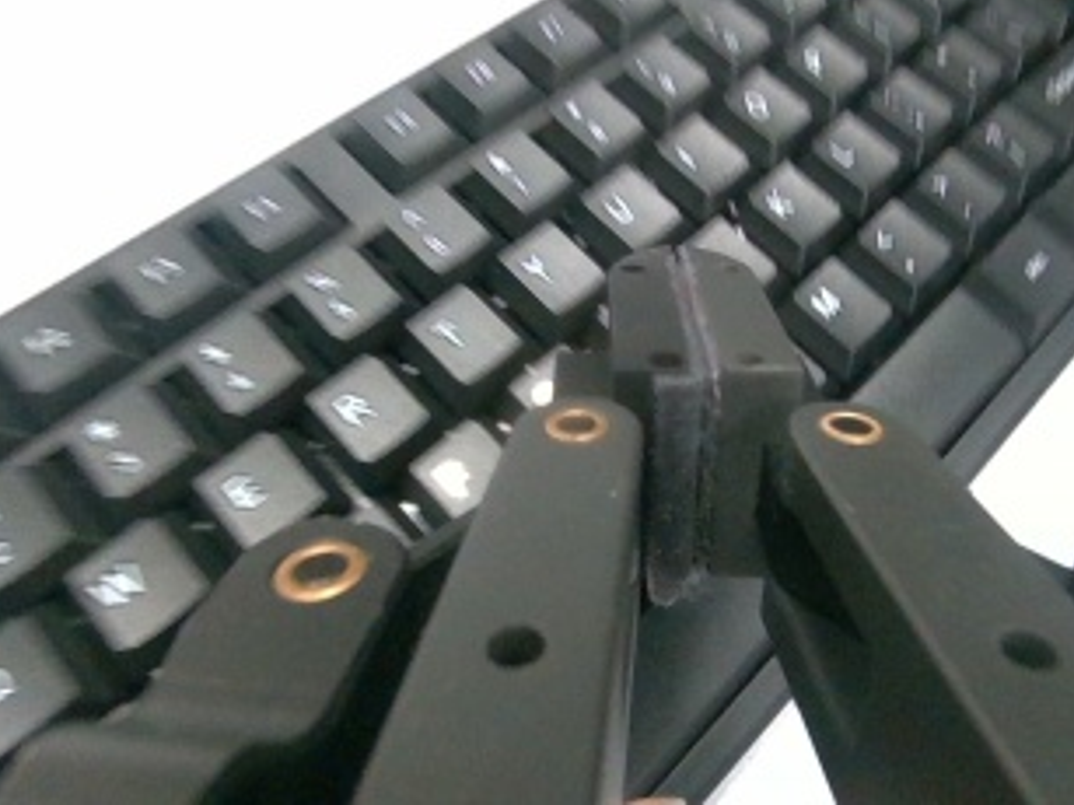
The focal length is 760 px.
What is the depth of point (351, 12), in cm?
18.1
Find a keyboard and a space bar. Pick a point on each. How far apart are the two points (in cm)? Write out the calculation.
Keyboard: at (120, 432), depth ≈ 11.0 cm
Space bar: at (960, 355), depth ≈ 13.0 cm
Difference across the image ≈ 13.2 cm
Depth difference = 13.0 − 11.0 = 2.0 cm
Total distance = √(difference across the image² + depth difference²) = √(13.2² + 2.0²) = 13.4 cm
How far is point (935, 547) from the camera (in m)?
0.06
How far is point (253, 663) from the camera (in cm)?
5.4
